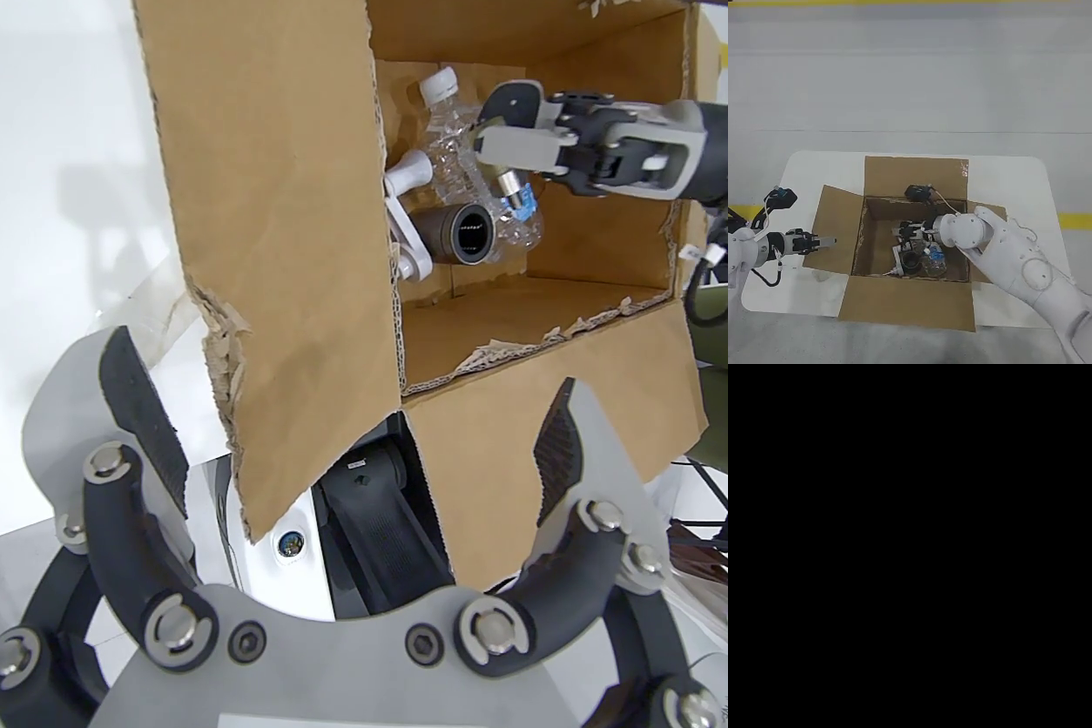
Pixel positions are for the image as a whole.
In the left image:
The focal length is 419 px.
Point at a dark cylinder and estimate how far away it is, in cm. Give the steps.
Location: (457, 233)
Edges: (422, 241), (495, 230)
Size in the image = sqrt((495 - 422)^2 + (241 - 230)^2) = 74 px
True size: about 5.7 cm
Depth = focal length * true size / size in the image = 419 * 5.7 / 74 = 32.3 cm
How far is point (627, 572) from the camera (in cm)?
7.3
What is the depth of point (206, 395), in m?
0.348
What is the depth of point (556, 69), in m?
0.385
